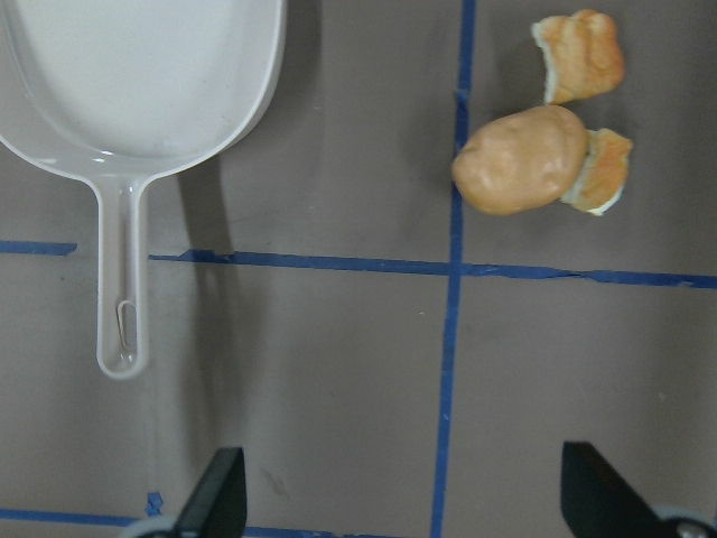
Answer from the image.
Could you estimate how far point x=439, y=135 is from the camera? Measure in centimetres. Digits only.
39.1

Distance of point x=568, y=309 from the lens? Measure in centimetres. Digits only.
41.2

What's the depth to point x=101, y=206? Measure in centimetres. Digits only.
33.7

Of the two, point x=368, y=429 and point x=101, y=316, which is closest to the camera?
point x=101, y=316

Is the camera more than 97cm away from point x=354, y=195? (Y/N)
N

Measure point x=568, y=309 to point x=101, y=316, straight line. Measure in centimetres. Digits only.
33.9

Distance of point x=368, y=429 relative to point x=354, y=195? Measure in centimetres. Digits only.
19.4

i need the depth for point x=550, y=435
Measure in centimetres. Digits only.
43.1

